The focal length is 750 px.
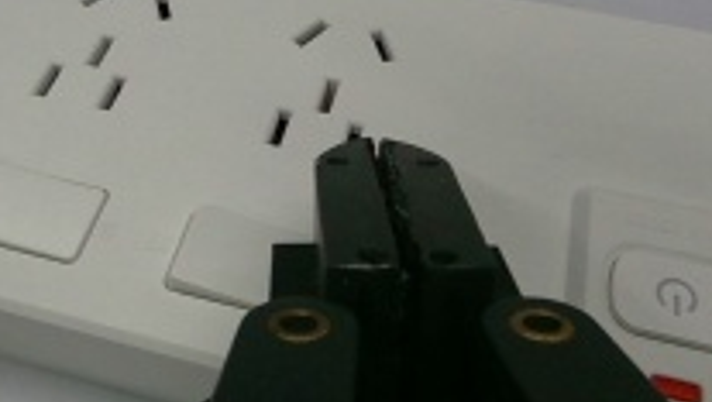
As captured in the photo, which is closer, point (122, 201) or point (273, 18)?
point (122, 201)

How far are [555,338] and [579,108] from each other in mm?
72

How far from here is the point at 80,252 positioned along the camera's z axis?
114mm

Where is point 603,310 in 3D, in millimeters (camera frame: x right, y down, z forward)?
(35, 15, 110)

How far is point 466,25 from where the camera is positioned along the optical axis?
0.143 meters

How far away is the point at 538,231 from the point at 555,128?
21 millimetres

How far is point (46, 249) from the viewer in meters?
0.113

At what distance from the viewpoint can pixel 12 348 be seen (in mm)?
122

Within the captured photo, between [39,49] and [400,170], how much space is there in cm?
8.1

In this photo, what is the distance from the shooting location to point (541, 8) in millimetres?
146

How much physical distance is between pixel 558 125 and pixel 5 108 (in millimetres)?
97

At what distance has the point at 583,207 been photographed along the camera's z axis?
0.120 metres

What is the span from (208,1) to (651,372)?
101 mm

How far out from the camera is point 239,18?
14.2 centimetres

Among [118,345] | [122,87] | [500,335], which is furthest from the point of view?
[122,87]

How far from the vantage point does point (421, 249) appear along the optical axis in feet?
0.258

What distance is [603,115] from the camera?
132 mm

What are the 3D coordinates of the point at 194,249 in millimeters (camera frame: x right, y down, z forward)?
(-25, 7, 114)

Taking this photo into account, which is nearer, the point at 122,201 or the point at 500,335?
the point at 500,335

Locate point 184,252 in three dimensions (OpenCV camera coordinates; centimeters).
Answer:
(-2.6, 0.8, 11.4)

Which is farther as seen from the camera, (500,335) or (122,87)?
(122,87)

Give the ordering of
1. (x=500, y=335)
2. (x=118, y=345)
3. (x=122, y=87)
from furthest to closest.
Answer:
(x=122, y=87) → (x=118, y=345) → (x=500, y=335)

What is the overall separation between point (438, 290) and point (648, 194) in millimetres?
61
